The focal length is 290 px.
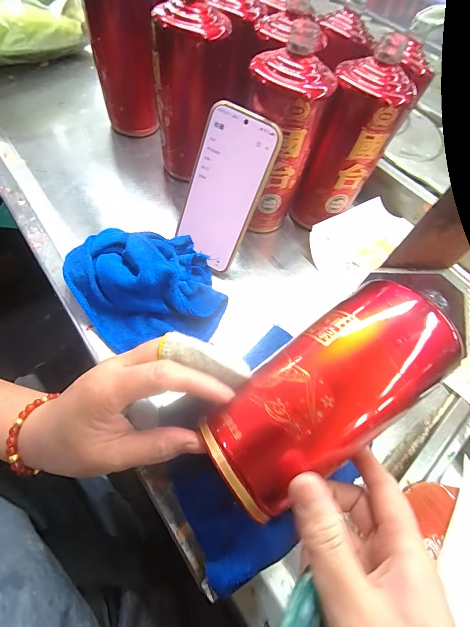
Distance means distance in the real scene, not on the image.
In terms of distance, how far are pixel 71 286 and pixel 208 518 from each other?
23.4cm

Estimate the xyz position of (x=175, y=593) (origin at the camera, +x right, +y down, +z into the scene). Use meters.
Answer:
(-0.053, 0.249, 0.263)

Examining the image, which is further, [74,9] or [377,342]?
[74,9]

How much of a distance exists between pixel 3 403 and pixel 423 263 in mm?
336

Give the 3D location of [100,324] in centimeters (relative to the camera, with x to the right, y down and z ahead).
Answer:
(-13.4, 1.1, 29.5)

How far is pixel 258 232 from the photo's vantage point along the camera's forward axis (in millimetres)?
392

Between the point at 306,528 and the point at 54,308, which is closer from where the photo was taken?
the point at 306,528

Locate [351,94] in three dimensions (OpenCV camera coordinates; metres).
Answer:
(0.111, -0.208, 0.280)

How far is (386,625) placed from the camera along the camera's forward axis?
121 mm

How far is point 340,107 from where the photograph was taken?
0.290 m

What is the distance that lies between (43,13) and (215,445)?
2.334ft

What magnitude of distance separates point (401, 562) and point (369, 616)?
0.108ft

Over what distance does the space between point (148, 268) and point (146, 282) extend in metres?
0.015

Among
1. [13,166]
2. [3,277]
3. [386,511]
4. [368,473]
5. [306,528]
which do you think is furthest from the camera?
[3,277]

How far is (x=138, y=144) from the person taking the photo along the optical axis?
0.468 metres

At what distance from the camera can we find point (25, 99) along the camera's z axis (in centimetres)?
49.2

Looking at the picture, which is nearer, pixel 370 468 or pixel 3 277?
pixel 370 468

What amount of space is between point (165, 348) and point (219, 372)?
3.8 cm

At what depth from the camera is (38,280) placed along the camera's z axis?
3.410ft

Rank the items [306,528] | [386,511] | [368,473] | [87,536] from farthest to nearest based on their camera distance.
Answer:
[87,536], [368,473], [386,511], [306,528]

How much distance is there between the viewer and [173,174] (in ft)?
1.407

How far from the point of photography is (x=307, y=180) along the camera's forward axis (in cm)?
35.7

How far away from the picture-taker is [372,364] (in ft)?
0.616
